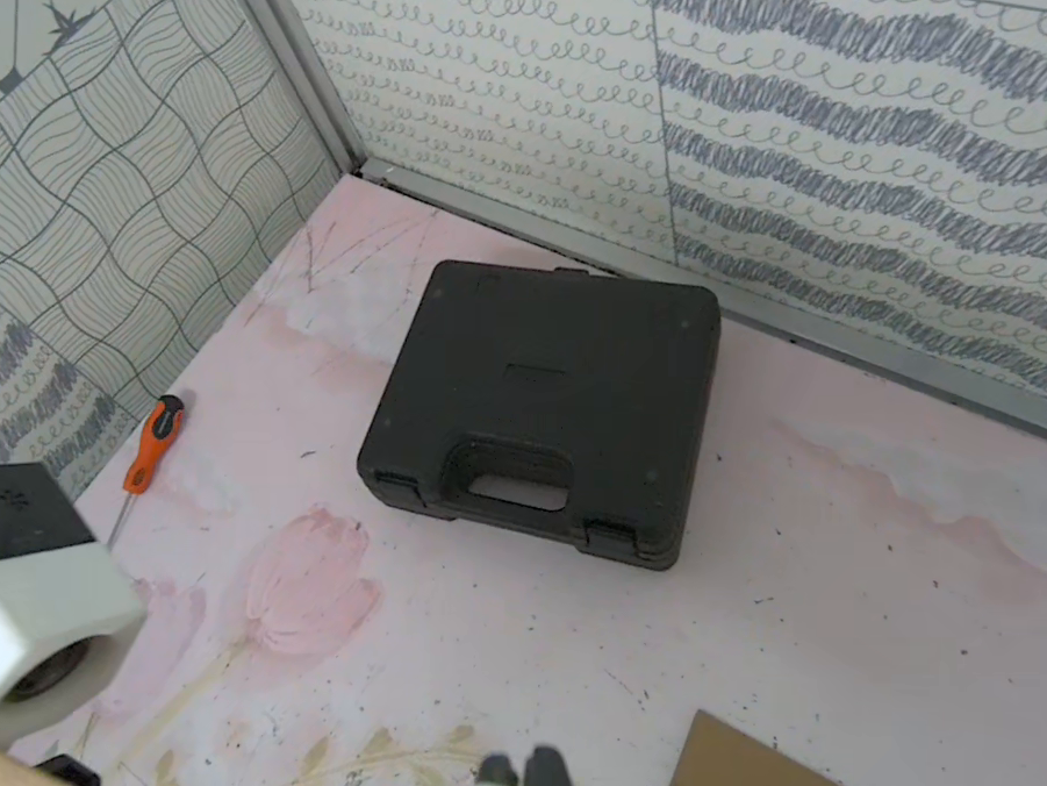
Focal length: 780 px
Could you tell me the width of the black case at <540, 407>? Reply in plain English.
It measures about 23.2 cm.
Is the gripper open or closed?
The gripper looks closed or nearly closed, with its two dark fingertips close together at the bottom edge.
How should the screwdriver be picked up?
Grasp it around its thick handle rather than by the thin metal shaft.
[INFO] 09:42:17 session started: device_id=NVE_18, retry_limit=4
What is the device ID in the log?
NVE_18
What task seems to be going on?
The gripper may be about to handle the things on the table, but the exact task isn't clear.
